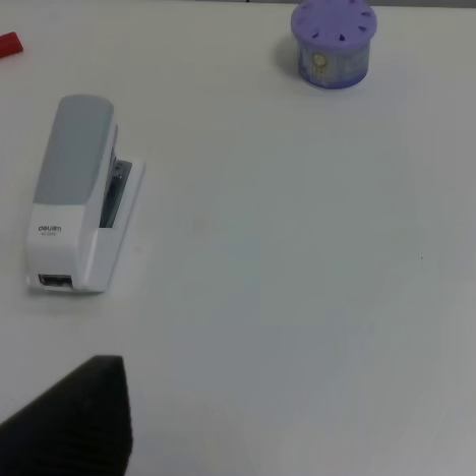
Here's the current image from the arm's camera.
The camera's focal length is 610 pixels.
[INFO] side shift to align with the stapler near <77, 192>: left by 163 millimetres
[INFO] forward distance from the gripper tips along the gripper's pointing direction to the purple cylinder near <334, 43>: 438 millimetres
[INFO] the stapler near <77, 192> forward distance from tips along the gripper's pointing direction: 287 millimetres
